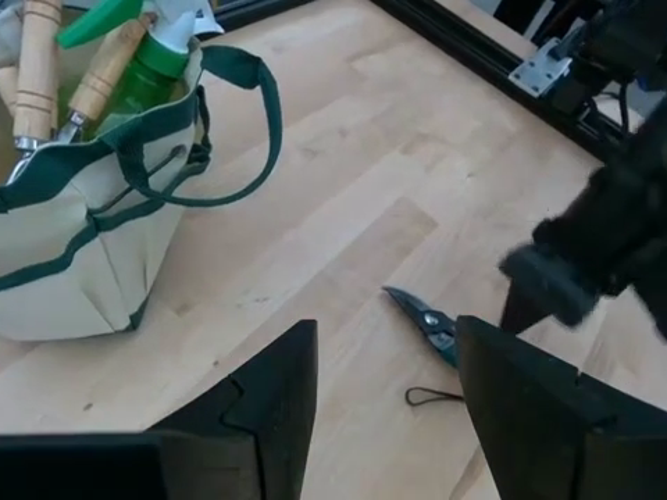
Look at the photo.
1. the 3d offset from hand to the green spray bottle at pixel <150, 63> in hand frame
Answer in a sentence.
Expressed in the hand's own frame, the displacement to the green spray bottle at pixel <150, 63> is 131 millimeters to the left, 73 millimeters up and 210 millimeters forward.
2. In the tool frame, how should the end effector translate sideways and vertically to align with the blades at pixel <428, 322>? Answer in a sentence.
It's 63 millimeters to the right and 129 millimeters down in the gripper's frame.
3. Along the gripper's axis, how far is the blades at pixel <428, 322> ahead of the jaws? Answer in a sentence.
The forward distance from the fingertips along the gripper's axis to the blades at pixel <428, 322> is 242 millimeters.
